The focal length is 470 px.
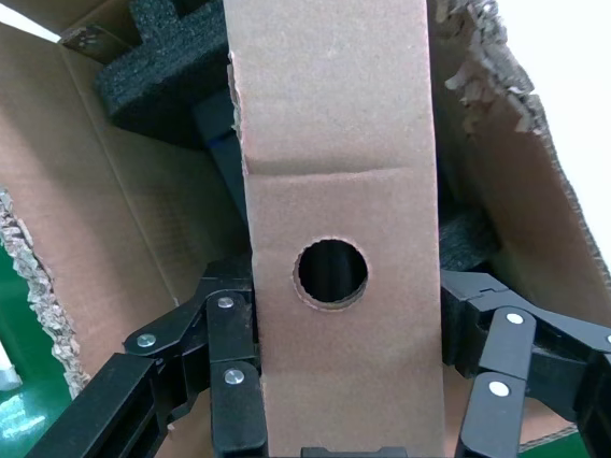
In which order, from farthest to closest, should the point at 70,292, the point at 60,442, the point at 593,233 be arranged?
1. the point at 70,292
2. the point at 593,233
3. the point at 60,442

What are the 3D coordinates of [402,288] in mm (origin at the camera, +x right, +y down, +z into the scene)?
(27, 16, 128)

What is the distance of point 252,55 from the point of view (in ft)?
0.400

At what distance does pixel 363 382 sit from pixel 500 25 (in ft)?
0.616

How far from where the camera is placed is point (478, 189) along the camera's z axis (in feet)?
1.214

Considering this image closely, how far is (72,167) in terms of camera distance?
0.358 m

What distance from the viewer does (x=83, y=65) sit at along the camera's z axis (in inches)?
17.25

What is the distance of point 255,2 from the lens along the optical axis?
12.1cm

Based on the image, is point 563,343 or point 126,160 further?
point 126,160

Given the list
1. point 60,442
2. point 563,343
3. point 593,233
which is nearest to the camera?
point 60,442

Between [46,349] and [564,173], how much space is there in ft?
4.488

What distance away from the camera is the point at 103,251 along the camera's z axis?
349mm

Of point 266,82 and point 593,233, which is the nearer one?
point 266,82

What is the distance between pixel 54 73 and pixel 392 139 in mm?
370

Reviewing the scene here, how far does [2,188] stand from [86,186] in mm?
80

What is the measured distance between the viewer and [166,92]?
0.424m

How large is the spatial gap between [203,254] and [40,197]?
201mm

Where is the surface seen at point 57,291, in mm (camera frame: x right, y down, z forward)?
(-157, 40, 292)

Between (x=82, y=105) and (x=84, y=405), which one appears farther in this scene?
(x=82, y=105)

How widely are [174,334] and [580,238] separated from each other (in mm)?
199

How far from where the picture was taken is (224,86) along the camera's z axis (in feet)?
1.512

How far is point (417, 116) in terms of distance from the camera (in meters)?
0.123

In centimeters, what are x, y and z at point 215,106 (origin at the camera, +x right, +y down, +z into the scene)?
(-9.0, -12.2, 47.1)
